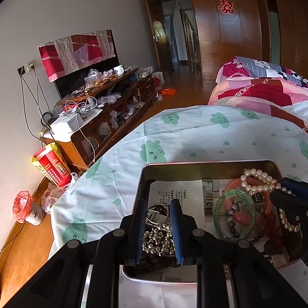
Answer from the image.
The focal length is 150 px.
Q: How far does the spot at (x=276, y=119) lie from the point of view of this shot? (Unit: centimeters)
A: 29.7
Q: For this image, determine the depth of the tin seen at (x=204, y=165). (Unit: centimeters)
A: 19.8
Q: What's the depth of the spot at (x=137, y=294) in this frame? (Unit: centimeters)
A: 11.6
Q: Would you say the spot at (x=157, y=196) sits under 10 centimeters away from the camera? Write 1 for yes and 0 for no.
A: 0
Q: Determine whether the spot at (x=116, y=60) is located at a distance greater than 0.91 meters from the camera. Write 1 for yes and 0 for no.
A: 1
